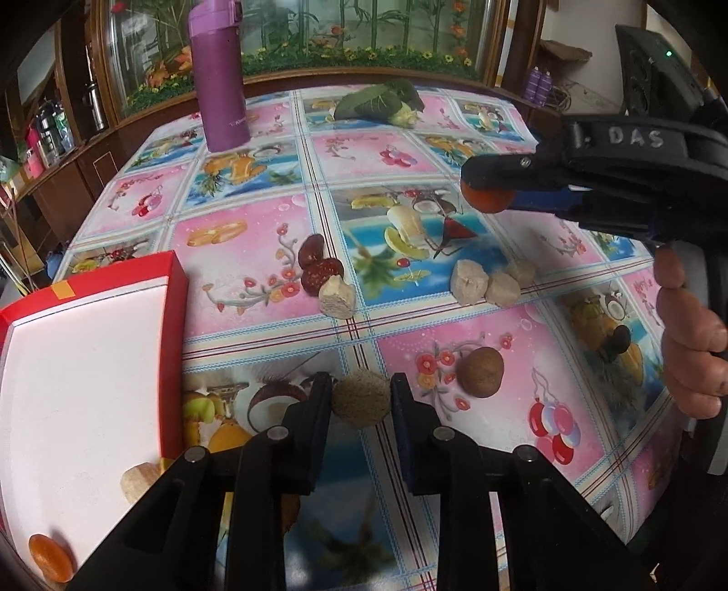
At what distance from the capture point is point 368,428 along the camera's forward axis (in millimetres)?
129

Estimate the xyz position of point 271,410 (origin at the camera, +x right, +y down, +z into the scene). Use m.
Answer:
(-0.046, 0.052, 0.131)

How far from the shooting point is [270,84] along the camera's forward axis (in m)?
0.827

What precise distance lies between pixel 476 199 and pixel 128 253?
283 millimetres

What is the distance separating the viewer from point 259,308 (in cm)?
16.5

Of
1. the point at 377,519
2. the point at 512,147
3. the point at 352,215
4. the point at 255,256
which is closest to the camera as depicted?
the point at 377,519

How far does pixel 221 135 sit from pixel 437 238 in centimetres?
30.5

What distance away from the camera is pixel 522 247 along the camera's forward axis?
21.3cm

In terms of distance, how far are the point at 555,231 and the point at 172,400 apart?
348 millimetres

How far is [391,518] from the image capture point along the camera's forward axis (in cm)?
10.3

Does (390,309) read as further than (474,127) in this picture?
No

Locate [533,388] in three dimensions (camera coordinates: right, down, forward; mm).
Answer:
(104, 49, 142)

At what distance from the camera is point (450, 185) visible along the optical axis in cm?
25.8

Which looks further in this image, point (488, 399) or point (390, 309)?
point (390, 309)

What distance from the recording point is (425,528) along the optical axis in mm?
99

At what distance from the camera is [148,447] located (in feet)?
0.342

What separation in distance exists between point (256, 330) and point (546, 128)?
1.695 metres
